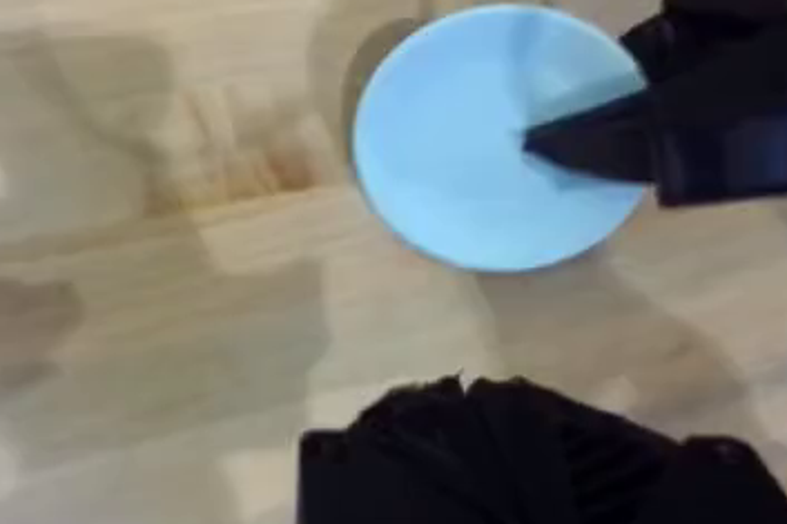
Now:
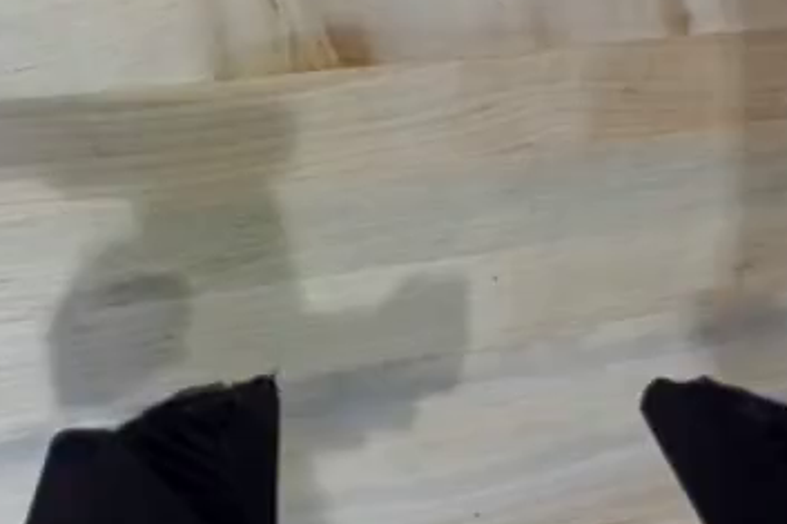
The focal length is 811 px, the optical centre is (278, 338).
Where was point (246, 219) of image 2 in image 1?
[187, 360]
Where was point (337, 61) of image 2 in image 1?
[278, 185]
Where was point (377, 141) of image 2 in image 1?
[322, 266]
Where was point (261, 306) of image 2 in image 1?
[207, 448]
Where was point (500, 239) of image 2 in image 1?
[447, 352]
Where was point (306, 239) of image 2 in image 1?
[252, 374]
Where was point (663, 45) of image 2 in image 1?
hidden
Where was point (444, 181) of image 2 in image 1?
[390, 300]
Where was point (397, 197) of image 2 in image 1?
[344, 320]
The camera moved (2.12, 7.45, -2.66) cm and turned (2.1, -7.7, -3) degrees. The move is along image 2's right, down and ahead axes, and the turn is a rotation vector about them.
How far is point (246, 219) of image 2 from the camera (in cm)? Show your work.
Match in image 1: (187, 360)
Lens distortion: small
Without the rotation = (187, 360) rotated by (-2.1, 7.7, 3) degrees = (294, 388)
Disparity in y = 388 − 219 = 169 px
Pixels from centre = 388 − 338 = 50 px
Depth = (focal length × move down − pixels from centre × move ahead) ÷ disparity = (811 × 7.45 − 50 × (-2.66)) ÷ 169 = (6041.95 − (-133)) ÷ 169 = 6174.95 ÷ 169 = 36.5 cm
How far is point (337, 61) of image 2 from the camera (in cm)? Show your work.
Match in image 1: (278, 185)
Lens distortion: small
Without the rotation = (278, 185) rotated by (-2.1, 7.7, 3) degrees = (395, 217)
Disparity in y = 217 − 61 = 156 px
Pixels from centre = 217 − 338 = -121 px
Depth = (focal length × move down − pixels from centre × move ahead) ÷ disparity = (811 × 7.45 − (-121) × (-2.66)) ÷ 156 = (6041.95 − 321.86) ÷ 156 = 5720.09 ÷ 156 = 36.7 cm
